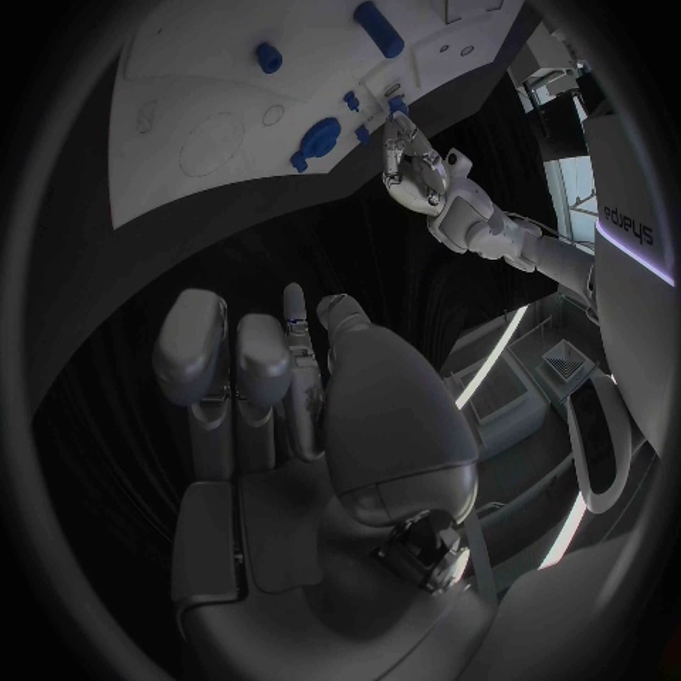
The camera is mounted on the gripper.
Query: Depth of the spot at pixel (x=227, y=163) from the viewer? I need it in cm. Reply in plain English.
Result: The estimated depth of the spot at pixel (x=227, y=163) from the camera is 14 cm.
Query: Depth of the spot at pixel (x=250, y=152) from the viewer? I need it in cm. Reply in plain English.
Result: The estimated depth of the spot at pixel (x=250, y=152) from the camera is 15 cm.
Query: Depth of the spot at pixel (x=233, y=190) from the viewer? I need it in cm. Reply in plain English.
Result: The estimated depth of the spot at pixel (x=233, y=190) from the camera is 20 cm.
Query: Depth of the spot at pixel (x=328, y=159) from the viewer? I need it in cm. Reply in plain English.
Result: The estimated depth of the spot at pixel (x=328, y=159) from the camera is 30 cm.
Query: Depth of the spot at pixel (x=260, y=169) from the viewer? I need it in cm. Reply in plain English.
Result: The estimated depth of the spot at pixel (x=260, y=169) from the camera is 19 cm.
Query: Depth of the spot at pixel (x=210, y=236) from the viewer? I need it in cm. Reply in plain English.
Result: The estimated depth of the spot at pixel (x=210, y=236) from the camera is 25 cm.
